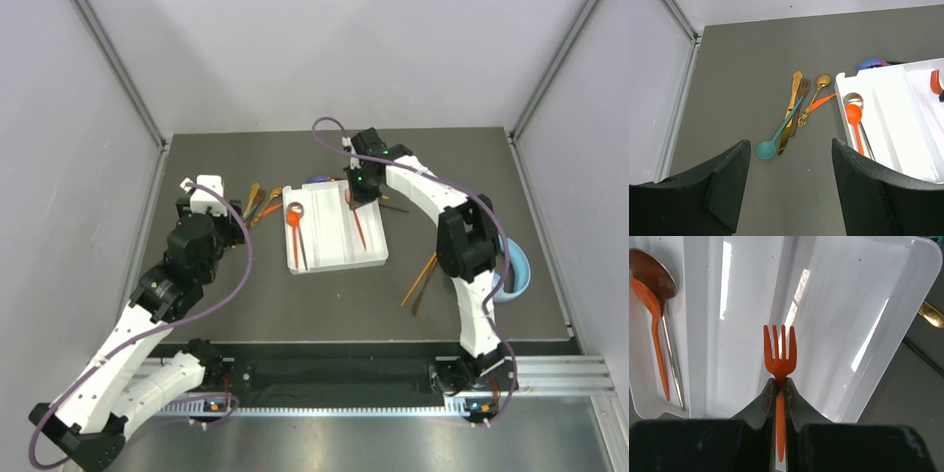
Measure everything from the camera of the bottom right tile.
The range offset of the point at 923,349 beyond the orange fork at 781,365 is 45 mm.
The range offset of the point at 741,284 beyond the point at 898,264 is 36 mm.
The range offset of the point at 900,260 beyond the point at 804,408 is 62 mm.
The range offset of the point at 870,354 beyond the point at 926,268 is 40 mm.
